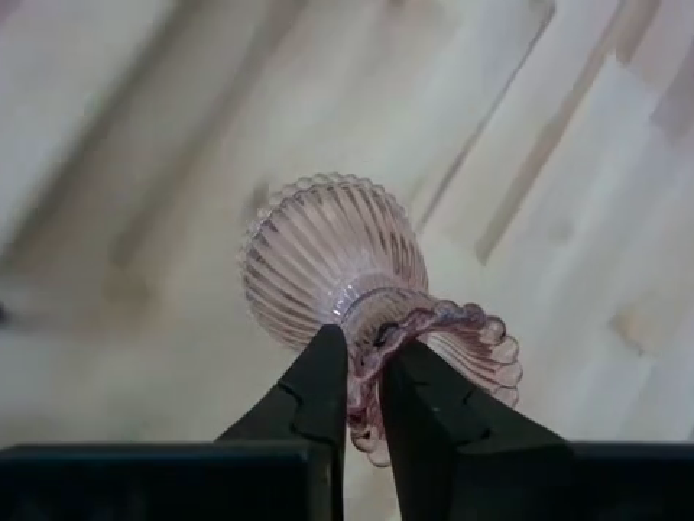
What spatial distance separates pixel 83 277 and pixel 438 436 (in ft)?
0.710

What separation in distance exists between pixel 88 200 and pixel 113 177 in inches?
0.65

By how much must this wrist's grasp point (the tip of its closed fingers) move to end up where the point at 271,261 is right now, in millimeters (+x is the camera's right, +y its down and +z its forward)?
(-29, -20, 43)

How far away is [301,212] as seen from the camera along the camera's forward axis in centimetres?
15.4

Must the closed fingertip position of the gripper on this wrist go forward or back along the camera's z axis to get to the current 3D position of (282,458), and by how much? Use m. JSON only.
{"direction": "back", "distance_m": 0.075}

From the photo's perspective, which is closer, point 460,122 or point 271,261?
point 271,261

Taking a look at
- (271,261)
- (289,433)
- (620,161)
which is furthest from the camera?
(620,161)

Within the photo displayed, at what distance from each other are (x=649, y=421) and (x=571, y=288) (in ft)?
0.331

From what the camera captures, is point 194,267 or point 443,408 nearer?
point 443,408

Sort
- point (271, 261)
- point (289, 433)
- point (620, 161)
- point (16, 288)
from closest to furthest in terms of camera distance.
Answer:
point (289, 433) < point (271, 261) < point (16, 288) < point (620, 161)

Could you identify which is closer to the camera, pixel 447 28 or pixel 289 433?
pixel 289 433

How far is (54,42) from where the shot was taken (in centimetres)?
18.1

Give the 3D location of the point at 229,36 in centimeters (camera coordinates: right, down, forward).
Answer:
(-6.2, -11.7, 24.2)

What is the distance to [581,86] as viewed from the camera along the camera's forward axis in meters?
0.292

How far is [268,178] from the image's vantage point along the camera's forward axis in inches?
9.73

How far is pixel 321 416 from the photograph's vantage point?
65 millimetres

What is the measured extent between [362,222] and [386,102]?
0.136 meters

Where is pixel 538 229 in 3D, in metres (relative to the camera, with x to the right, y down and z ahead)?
(0.113, -0.018, 0.285)

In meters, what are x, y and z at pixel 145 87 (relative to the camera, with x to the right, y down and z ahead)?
(-0.102, -0.088, 0.231)

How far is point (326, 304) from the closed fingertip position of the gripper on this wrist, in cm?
3.2

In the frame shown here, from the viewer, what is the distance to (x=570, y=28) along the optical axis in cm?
29.0

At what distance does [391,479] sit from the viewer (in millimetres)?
263

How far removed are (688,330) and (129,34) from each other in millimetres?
359

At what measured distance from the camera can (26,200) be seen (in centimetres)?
17.9

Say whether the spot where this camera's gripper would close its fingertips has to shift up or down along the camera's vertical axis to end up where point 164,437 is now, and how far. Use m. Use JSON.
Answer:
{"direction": "down", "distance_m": 0.071}

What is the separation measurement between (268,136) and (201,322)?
103 millimetres

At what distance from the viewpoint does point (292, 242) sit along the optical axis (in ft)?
0.494
